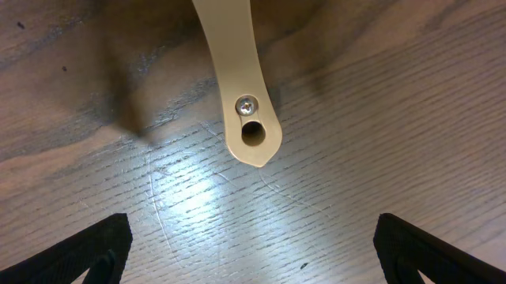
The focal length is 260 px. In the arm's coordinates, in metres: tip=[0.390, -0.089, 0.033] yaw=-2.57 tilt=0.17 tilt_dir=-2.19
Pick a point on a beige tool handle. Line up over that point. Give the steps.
Beige tool handle: pixel (254, 135)
Where the gripper would land: (237, 177)
Gap right in the picture ≈ 0.006 m
Gap up in the picture ≈ 0.028 m
Picture right, in the arm's axes = (cos(yaw), sin(yaw)) = (cos(-2.57), sin(-2.57)) = (-0.841, -0.541)
Picture up, in the arm's axes = (-sin(yaw), cos(yaw)) = (0.541, -0.841)
Move = gap right × picture right + gap up × picture up = 0.006 × (-0.841, -0.541) + 0.028 × (0.541, -0.841) = (0.010, -0.027) m
Target = tip + move = (0.390, -0.089) + (0.010, -0.027) = (0.400, -0.116) m
Length of the move = √(0.010² + (-0.027)²) = 0.029 m
Lined up before the move (within 0.02 m)? 0.029 ≥ 0.02, so no
